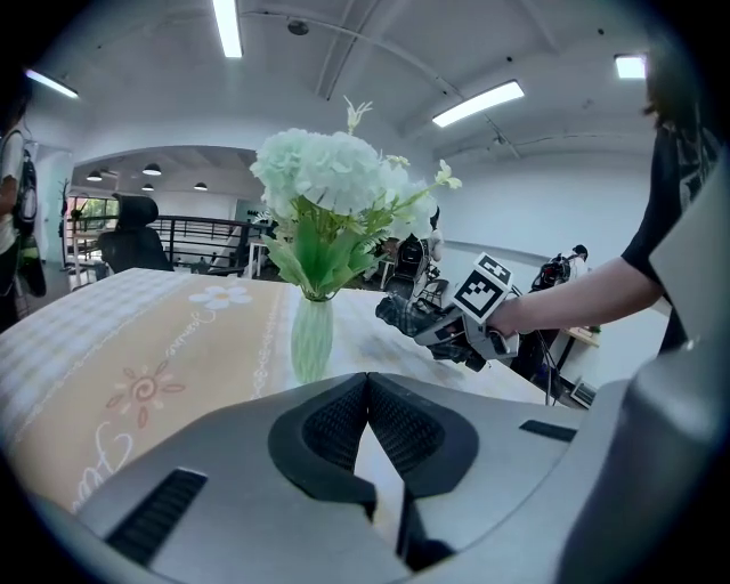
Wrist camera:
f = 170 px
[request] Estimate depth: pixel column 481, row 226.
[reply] 274.8 centimetres, roughly.
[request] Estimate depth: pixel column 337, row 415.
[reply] 7.4 centimetres, roughly.
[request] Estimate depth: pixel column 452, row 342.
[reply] 28.9 centimetres, roughly.
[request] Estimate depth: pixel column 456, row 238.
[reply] 322.5 centimetres, roughly.
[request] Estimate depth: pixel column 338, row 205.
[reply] 8.5 centimetres, roughly.
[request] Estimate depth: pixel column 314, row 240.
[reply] 15.1 centimetres, roughly.
